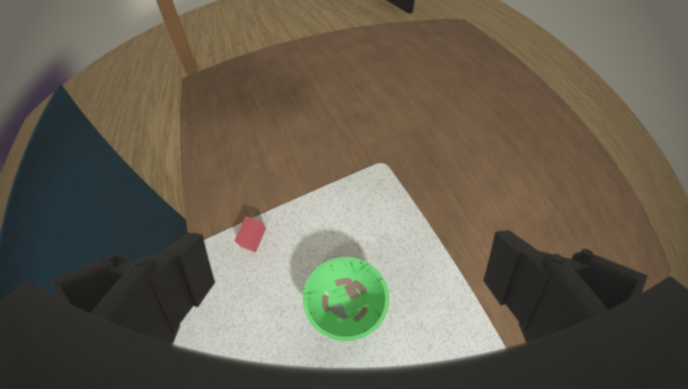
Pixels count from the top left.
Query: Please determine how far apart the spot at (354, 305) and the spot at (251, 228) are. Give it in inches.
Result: 6.6 in
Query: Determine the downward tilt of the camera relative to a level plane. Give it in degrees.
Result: 61 deg
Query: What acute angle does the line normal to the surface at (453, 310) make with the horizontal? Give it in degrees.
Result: 90 deg
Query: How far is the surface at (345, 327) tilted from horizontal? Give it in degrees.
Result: 58 deg
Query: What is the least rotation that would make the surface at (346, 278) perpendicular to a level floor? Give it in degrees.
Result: 34 deg
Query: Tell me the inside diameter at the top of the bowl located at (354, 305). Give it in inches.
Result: 3.4 in
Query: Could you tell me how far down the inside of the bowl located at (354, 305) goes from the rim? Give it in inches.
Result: 1.4 in
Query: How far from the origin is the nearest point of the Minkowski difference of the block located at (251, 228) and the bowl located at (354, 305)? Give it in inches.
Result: 3.6 in
